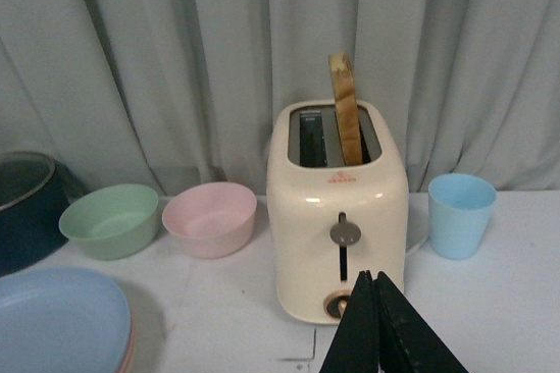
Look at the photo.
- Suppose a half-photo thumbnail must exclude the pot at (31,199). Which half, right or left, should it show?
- right
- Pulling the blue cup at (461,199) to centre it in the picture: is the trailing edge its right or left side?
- right
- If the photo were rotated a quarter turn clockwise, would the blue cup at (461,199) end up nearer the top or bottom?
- bottom
